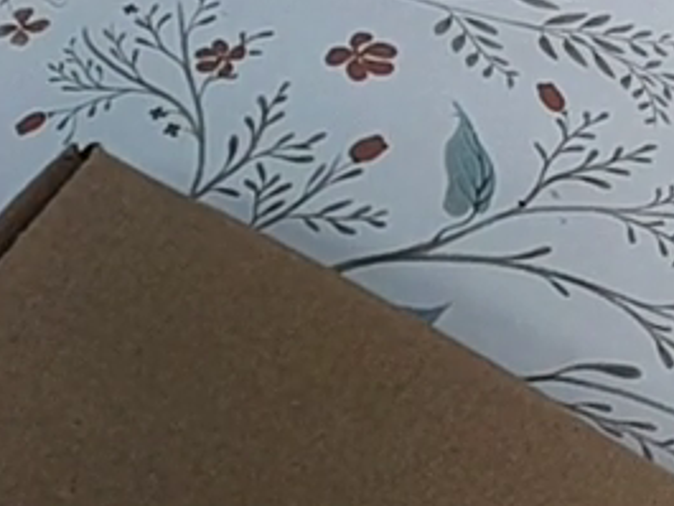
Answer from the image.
- Looking at this photo, what's the depth of the point at (512, 441)?
[A] 11.1 centimeters
[B] 5.1 centimeters
- A
- Which one is less deep in the scene, the point at (359, 306) or the point at (433, 207)?
[A] the point at (433, 207)
[B] the point at (359, 306)
- B
- How much farther from the viewer is the point at (479, 108) than the point at (375, 308)?
[A] 24.3 centimeters
[B] 5.2 centimeters
[C] 14.6 centimeters
[D] 8.7 centimeters
- D
- the depth at the point at (581, 403)?
[A] 17.0 centimeters
[B] 8.6 centimeters
- A
